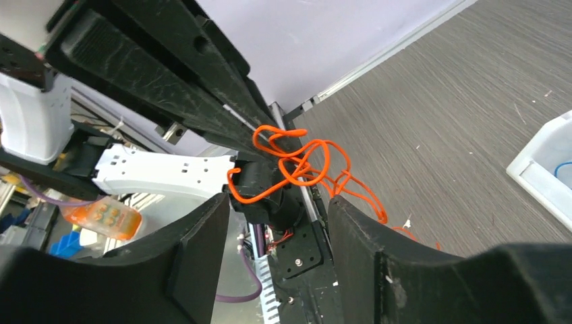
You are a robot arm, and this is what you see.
Prompt: Moving forward 300 mm along where it's aimed, does the hand stay short of the white bin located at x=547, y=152? Answer yes or no.
Response: No

Prompt: what's the side-to-side gap from the fingers to the white bin
(in mm)
Response: 280 to the right

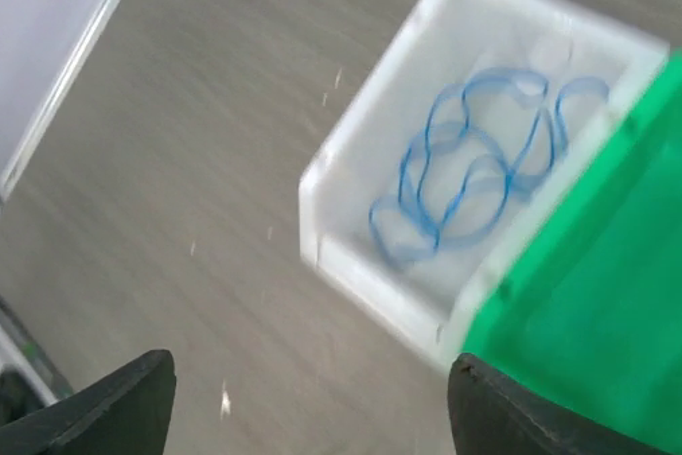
Prompt: Moving forward 160 mm along where it's aimed, does the hand stay short of the white bin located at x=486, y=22? Answer yes or no.
Response: Yes

Prompt: what's the side-to-side gap from the fingers to the white bin
(in mm)
Response: 95 to the right

